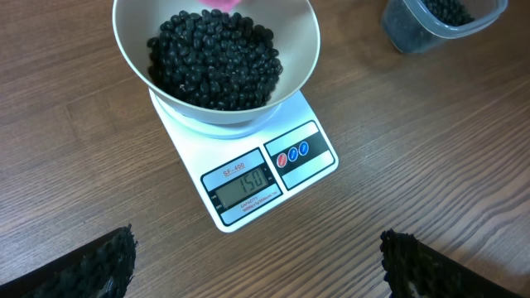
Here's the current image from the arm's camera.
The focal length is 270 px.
- State the distance between the gripper fingertips and the scale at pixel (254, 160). No need to be exact. Spell it out.
- eighteen centimetres
- Find the distance between the round white smooth-sided bowl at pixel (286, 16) and the camera. No need to be exact. Spell it out.
- twenty-seven centimetres
- Is the round white smooth-sided bowl left or right of the gripper, and by how much? No need to be exact. Spell it out.
- right by two centimetres
